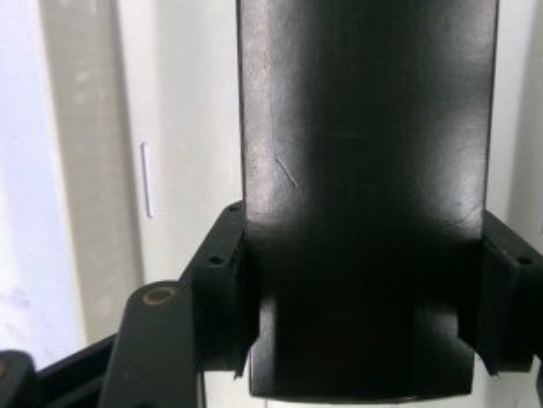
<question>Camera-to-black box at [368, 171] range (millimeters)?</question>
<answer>Approximately 75mm.</answer>
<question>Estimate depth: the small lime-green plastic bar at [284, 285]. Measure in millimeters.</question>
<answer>No small lime-green plastic bar in view, so I can't say.</answer>
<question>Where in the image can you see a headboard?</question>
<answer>This image doesn't seem to have a headboard in it.</answer>
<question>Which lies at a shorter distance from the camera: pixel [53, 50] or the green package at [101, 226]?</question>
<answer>I don't see a green package.</answer>
